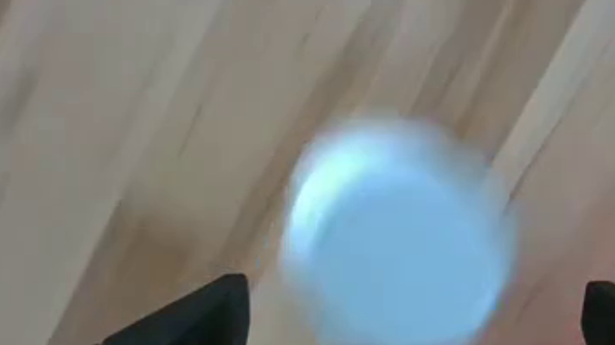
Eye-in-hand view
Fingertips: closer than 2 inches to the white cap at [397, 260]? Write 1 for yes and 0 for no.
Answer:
1
